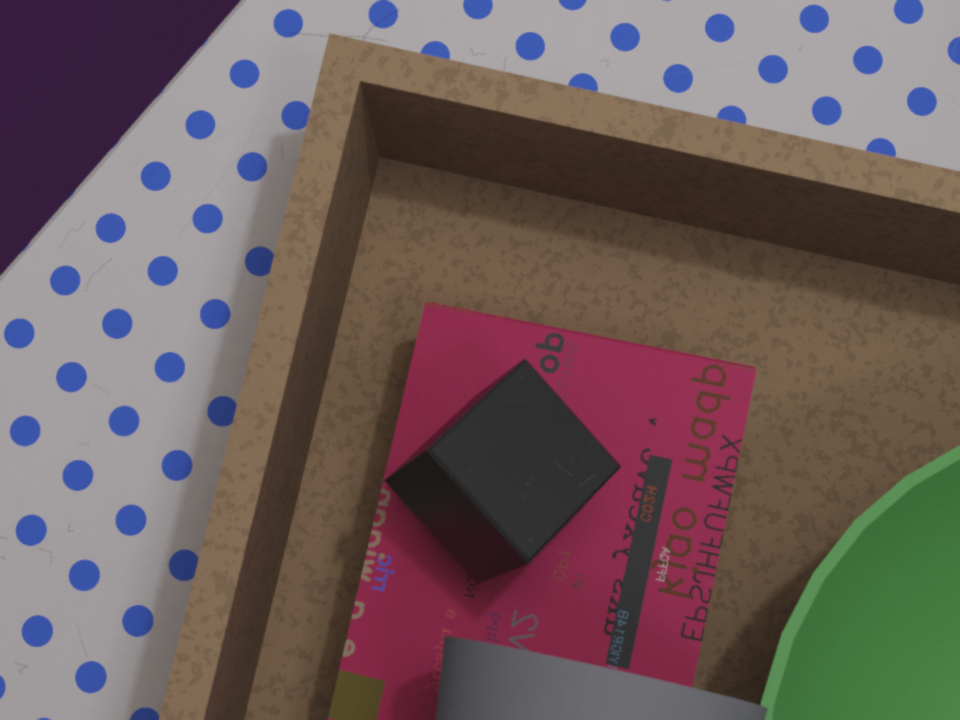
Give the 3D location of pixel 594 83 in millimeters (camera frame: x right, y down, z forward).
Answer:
(36, -86, 427)

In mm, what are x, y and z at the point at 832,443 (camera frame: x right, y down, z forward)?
(105, 25, 410)

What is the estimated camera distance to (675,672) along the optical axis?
35.2 centimetres

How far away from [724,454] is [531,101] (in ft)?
0.341

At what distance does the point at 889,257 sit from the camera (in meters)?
0.403

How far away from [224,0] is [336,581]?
102.9 centimetres

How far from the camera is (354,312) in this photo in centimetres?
41.5

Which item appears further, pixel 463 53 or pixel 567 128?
pixel 463 53

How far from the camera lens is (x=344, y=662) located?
0.365m

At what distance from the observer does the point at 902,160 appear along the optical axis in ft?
1.139

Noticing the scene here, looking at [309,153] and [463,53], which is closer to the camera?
[309,153]

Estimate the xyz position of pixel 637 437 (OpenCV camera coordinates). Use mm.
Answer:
(42, 20, 363)

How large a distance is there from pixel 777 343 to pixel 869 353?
0.028 meters

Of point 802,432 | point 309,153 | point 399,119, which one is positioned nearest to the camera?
point 309,153

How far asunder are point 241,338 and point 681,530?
0.147 m

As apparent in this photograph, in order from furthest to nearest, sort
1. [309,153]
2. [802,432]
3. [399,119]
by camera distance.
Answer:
[802,432] > [399,119] > [309,153]

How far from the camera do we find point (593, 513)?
0.361 meters

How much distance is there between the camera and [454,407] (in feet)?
1.218

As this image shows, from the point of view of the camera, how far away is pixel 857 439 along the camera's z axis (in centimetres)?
41.0

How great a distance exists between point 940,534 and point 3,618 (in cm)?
26.8

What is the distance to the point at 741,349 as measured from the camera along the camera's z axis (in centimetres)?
41.4

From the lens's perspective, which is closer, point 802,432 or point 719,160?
point 719,160

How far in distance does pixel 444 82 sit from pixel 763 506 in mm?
158
